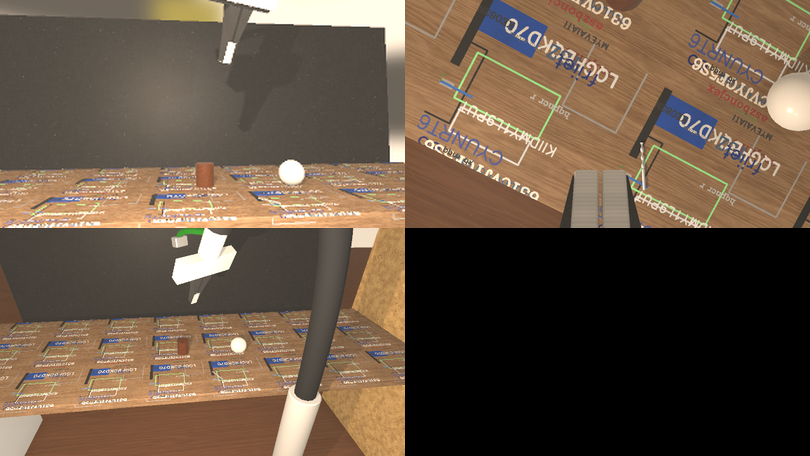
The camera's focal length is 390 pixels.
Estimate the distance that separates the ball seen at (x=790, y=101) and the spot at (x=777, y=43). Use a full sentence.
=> A string stretched from the ball seen at (x=790, y=101) to the spot at (x=777, y=43) would measure 3.0 inches.
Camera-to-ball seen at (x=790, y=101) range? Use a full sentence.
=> The distance between the lens and the ball seen at (x=790, y=101) is 14.0 inches.
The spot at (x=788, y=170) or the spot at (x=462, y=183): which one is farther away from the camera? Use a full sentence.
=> Between the spot at (x=788, y=170) and the spot at (x=462, y=183), the one lying at greater depth is the spot at (x=462, y=183).
